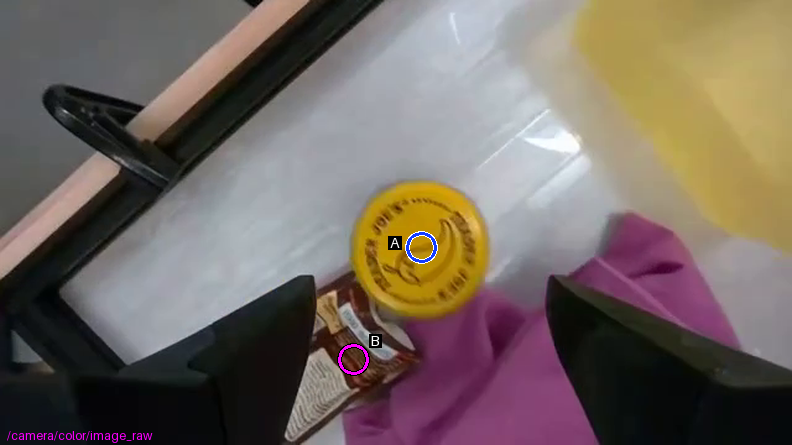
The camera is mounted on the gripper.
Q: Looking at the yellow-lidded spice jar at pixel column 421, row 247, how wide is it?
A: Just about 7.9 cm.
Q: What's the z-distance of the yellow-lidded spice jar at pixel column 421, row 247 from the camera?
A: Estimated at 23.1 cm.
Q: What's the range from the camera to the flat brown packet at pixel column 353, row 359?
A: It's about 23.7 cm away.
